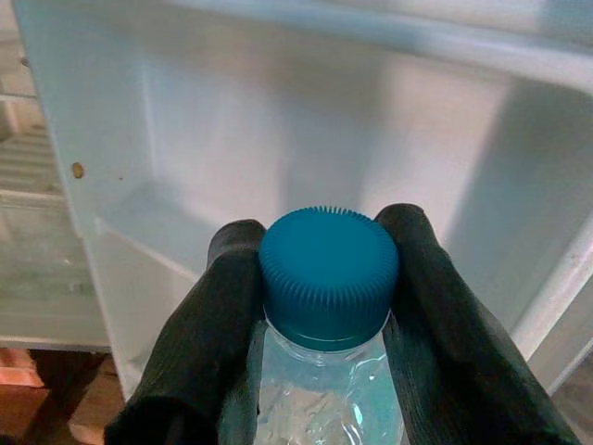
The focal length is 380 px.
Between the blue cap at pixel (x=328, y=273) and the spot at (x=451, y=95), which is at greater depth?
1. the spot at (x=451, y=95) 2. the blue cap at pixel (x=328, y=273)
1

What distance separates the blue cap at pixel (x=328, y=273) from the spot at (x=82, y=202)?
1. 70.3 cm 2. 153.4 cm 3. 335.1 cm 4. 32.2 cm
4

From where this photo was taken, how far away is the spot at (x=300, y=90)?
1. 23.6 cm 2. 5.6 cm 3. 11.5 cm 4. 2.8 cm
1

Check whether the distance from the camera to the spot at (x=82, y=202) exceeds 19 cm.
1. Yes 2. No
1

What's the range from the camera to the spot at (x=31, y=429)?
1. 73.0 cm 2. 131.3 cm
1

